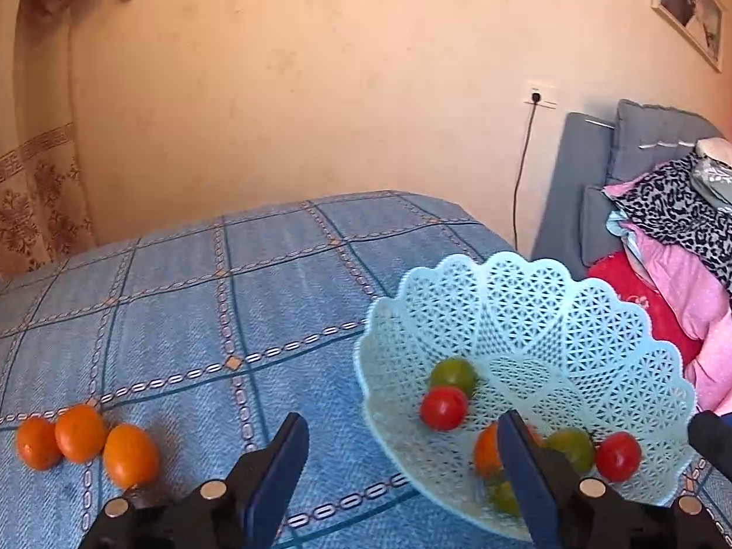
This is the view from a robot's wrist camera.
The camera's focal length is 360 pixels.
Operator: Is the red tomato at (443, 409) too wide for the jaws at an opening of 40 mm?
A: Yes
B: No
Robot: B
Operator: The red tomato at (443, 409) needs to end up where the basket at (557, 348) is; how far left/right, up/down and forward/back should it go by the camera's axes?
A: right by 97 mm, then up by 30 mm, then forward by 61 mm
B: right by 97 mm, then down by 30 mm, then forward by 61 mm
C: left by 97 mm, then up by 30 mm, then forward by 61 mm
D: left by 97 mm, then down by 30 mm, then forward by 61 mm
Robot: A
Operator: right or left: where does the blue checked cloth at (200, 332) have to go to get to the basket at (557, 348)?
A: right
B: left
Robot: A
